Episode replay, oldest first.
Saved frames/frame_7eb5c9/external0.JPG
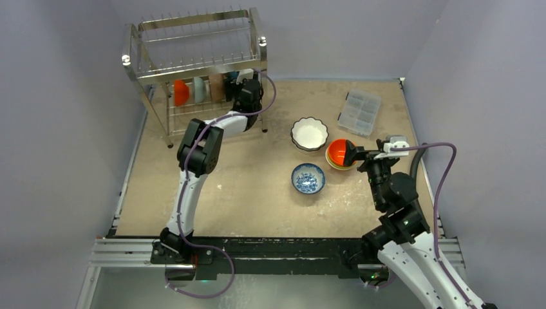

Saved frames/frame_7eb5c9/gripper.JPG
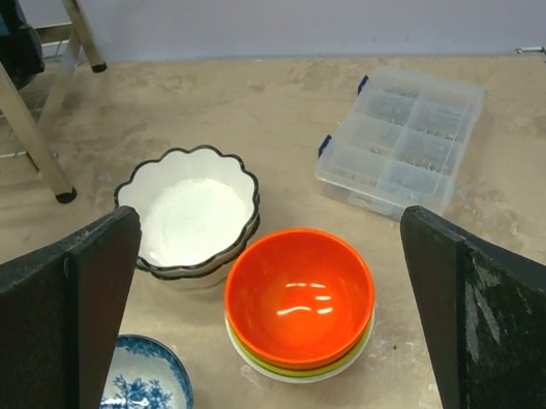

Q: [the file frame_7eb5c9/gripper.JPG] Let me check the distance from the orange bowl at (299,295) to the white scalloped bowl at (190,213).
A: About 5.9 inches.
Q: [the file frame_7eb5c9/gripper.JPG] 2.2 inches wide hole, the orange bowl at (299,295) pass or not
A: No.
